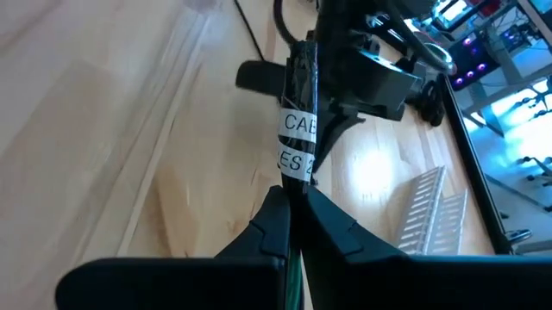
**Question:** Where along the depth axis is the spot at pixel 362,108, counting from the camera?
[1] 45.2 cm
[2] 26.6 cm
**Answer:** [2]

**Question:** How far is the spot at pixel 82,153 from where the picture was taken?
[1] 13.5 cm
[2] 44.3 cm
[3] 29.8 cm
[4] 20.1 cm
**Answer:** [4]

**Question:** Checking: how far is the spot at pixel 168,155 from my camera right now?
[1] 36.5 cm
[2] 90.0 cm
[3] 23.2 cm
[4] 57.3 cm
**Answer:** [3]

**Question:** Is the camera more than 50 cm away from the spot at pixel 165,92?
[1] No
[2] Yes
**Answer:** [1]

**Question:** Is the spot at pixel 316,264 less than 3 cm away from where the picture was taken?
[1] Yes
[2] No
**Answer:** [2]

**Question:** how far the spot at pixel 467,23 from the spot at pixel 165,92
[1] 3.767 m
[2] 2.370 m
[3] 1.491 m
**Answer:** [1]

